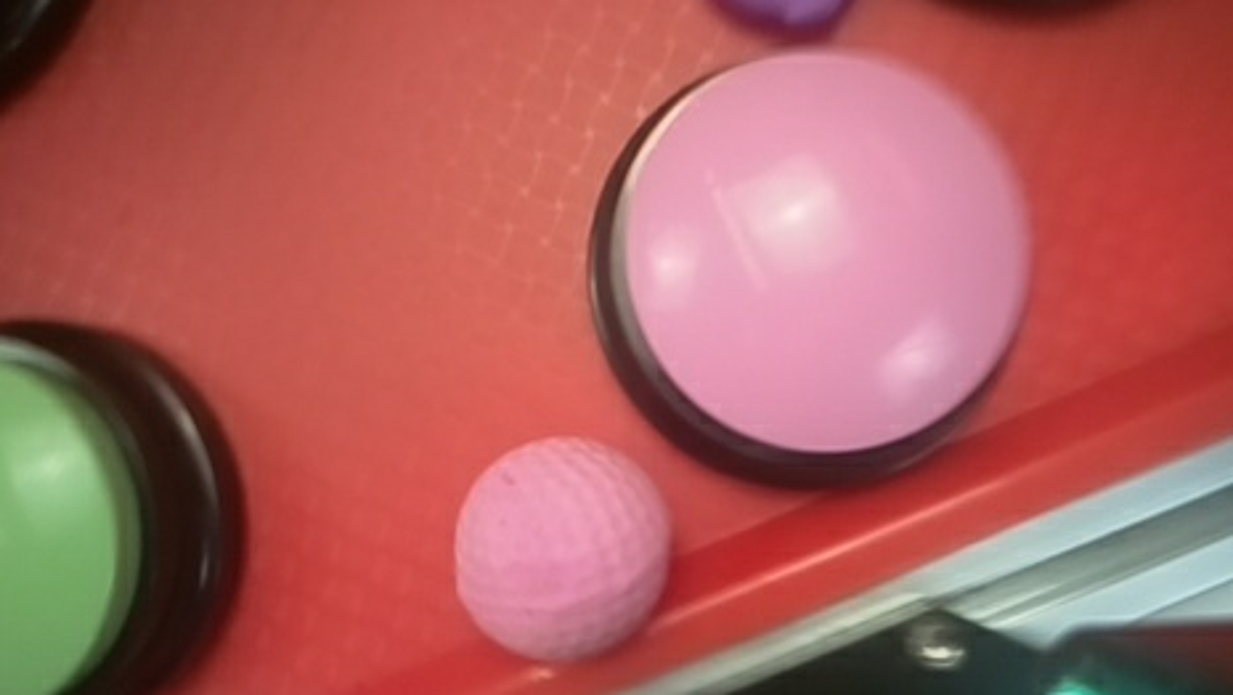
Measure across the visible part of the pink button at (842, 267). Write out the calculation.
Real size ≈ 7.7 cm
Opposite edges: (595, 267), (1027, 267)
Size in pixels = 1027 - 595 = 432 px
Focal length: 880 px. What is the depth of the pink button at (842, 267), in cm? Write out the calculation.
Depth = focal length * real size / size in pixels = 880 * 7.7 / 432 = 15.7 cm
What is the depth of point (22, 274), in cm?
18.3
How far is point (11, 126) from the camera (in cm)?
18.3
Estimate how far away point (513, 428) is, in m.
0.18
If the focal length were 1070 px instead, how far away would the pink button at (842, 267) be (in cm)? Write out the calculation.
Depth = focal length * real size / size in pixels = 1070 * 7.7 / 432 = 19.1 cm
